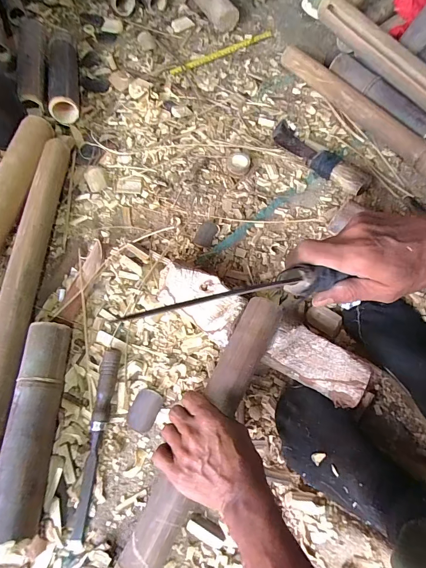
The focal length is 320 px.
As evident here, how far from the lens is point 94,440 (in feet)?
1.47

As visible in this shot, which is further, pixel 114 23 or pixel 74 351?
pixel 114 23

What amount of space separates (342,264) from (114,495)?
414 mm

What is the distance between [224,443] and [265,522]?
0.08 m

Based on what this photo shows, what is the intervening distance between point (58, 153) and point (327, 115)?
561mm

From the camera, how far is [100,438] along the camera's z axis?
1.491 ft

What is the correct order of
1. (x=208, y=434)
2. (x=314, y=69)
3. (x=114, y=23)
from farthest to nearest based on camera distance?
1. (x=114, y=23)
2. (x=314, y=69)
3. (x=208, y=434)

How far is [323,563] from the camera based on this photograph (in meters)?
0.40

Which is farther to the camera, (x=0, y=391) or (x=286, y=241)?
(x=286, y=241)

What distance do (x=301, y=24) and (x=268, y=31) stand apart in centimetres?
8.4

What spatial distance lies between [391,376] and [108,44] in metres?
0.93

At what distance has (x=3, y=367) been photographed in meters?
0.45

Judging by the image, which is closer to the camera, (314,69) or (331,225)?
(331,225)

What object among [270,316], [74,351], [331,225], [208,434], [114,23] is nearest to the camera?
[208,434]

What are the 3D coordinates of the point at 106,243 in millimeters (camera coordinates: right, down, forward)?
(-190, -73, 579)

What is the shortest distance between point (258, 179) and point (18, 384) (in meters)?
0.53

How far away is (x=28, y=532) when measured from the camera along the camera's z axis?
373 mm

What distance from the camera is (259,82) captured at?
73.7 centimetres

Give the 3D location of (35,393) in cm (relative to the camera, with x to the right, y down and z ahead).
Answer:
(-23.2, 14.3, 42.3)

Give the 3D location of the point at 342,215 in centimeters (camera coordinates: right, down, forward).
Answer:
(21.8, -11.5, 54.3)

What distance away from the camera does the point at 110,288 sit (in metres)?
0.54

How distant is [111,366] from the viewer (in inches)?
18.49

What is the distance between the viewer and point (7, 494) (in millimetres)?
371
